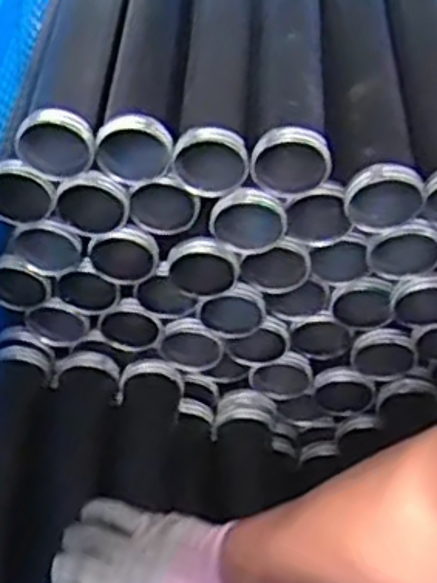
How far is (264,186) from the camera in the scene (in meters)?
0.700

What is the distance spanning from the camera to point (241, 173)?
0.689 metres

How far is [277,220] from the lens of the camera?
711 mm

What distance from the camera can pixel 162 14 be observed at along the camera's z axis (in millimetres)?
737

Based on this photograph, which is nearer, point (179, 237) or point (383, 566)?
point (383, 566)

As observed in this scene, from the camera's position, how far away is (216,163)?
2.255 ft

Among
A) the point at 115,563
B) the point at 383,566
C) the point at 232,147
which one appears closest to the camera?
the point at 383,566

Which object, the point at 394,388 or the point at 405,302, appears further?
the point at 394,388

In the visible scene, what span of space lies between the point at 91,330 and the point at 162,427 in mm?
124

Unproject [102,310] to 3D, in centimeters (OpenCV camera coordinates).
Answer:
(-10.4, 1.7, 80.6)

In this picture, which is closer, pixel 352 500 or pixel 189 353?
pixel 352 500

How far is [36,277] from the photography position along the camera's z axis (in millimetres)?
773

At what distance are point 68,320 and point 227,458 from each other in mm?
217

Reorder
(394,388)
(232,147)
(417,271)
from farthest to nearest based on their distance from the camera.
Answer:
1. (394,388)
2. (417,271)
3. (232,147)

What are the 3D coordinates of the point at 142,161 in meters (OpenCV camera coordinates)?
(-0.059, -0.100, 0.698)

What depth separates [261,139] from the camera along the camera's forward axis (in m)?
0.671

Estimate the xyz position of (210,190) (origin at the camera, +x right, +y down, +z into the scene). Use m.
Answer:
(-0.006, -0.078, 0.706)

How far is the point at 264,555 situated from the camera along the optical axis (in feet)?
1.675

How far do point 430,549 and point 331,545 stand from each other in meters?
0.062

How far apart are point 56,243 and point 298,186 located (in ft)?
0.698

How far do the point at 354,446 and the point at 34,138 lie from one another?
0.434 m

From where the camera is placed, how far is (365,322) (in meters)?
0.808

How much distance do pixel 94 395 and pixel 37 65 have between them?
30.9cm
